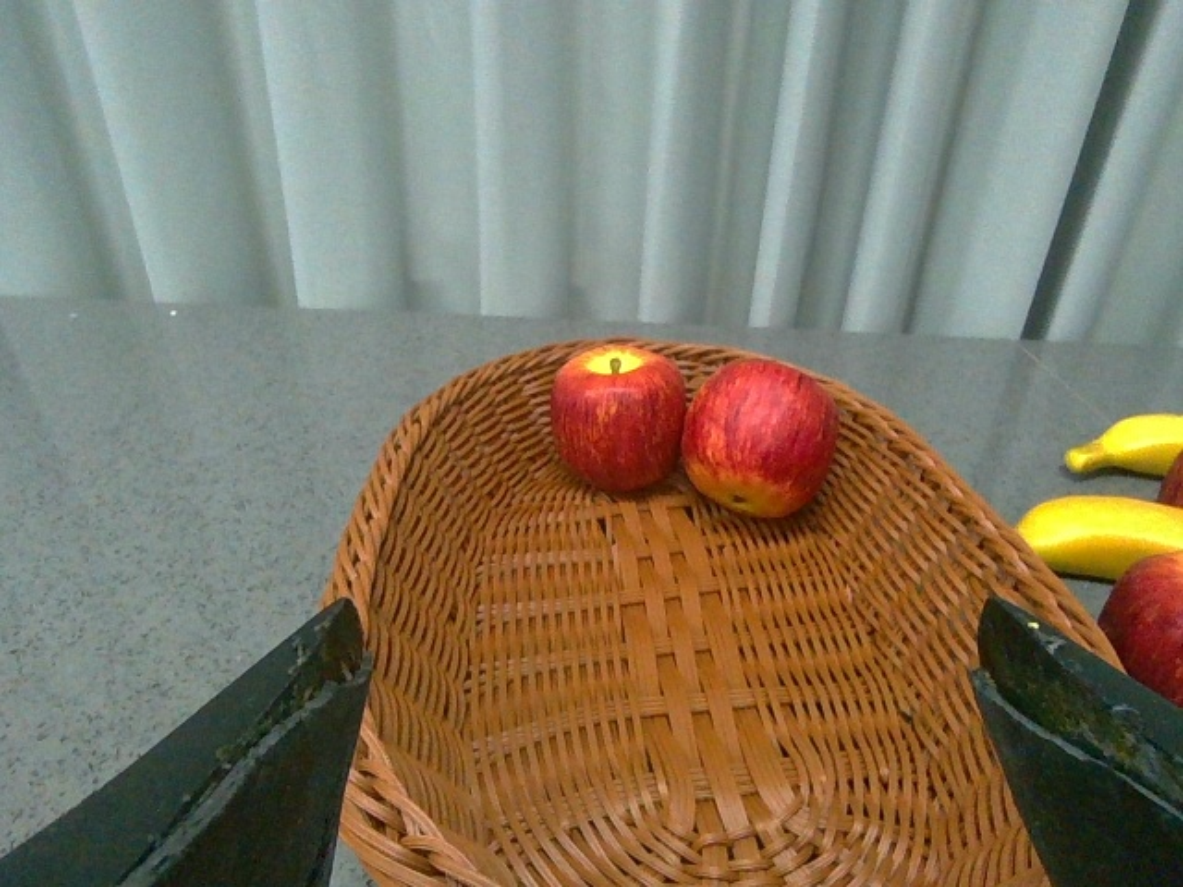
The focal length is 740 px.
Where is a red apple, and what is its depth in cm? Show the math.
Pixel: (762, 420)
Endpoints: (735, 508), (783, 364)
Apparent size = √((783 − 735)² + (508 − 364)²) = 152 px
Real size ≈ 6.8 cm
Distance = focal length × real size / apparent size = 740 × 6.8 / 152 = 33.1 cm
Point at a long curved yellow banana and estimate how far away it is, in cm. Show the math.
Pixel: (1143, 444)
Endpoints: (1123, 418), (1123, 468)
Apparent size = 468 − 418 = 50 px
Real size ≈ 3.1 cm
Distance = focal length × real size / apparent size = 740 × 3.1 / 50 = 45.9 cm
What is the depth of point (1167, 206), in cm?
60.2
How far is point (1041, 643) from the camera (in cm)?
8.8
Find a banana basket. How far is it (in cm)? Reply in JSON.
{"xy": [651, 688], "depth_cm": 27.2}
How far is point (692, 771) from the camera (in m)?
0.24
